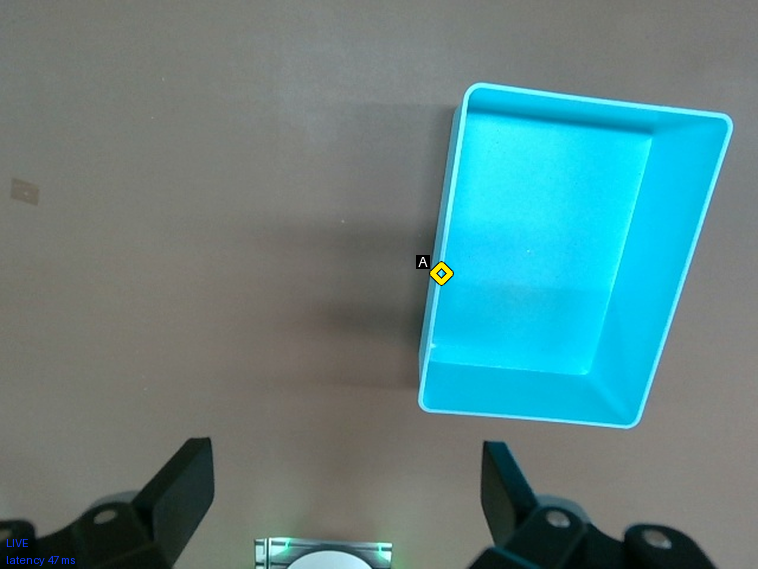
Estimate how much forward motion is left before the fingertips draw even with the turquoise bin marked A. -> 28.4 cm
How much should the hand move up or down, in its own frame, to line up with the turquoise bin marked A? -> 4.0 cm up
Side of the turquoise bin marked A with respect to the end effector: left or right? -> right
